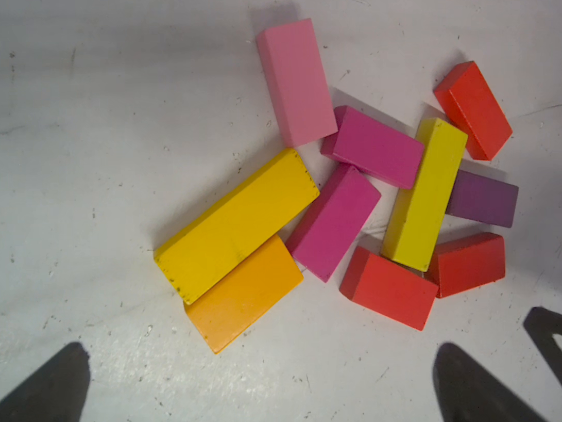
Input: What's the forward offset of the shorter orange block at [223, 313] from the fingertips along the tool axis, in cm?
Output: About 6.5 cm along the axis.
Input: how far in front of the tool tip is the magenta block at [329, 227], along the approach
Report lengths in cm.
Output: 9.8 cm ahead.
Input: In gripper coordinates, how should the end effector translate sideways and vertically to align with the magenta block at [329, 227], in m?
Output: The alignment correction needed for the magenta block at [329, 227] in the gripper's frame is 0.036 m to the right and 0.029 m down.
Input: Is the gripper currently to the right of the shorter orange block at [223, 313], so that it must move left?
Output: yep
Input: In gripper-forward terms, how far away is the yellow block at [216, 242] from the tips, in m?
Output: Around 0.078 m to go.
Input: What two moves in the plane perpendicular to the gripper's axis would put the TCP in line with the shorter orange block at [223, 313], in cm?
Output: Move 2.2 cm to the left and 5.5 cm down.
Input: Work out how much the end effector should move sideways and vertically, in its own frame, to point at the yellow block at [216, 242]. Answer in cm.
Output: The alignment correction needed for the yellow block at [216, 242] in the end effector's frame is 2.5 cm to the left and 2.3 cm down.
